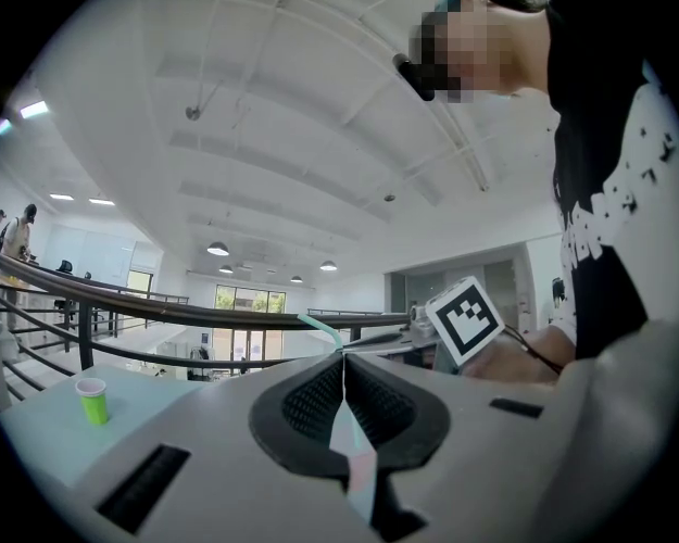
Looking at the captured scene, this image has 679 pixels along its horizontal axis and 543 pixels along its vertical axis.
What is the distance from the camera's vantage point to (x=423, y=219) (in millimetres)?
4034

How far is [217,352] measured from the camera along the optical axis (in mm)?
6956

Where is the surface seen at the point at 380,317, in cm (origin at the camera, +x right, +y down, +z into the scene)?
(28.7, 32.2, 109.8)

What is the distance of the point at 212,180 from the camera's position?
126.93 inches

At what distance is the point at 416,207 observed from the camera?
13.705 feet

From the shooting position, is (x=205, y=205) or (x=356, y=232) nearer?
(x=205, y=205)

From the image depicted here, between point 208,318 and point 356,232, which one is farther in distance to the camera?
point 356,232

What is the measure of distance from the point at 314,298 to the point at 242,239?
4573 mm

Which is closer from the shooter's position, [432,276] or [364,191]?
[364,191]

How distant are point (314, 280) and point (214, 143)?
6933 mm

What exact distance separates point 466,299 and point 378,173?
385.0cm

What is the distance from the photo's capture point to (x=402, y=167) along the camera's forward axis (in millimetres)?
2849

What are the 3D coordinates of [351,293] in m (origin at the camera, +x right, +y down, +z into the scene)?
(0.460, 0.862, 6.274)

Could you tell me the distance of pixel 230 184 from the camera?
343.0 centimetres

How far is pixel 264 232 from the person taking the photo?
18.421ft

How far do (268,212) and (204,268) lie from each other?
4.388 meters

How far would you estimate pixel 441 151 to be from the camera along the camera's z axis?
7.355 feet
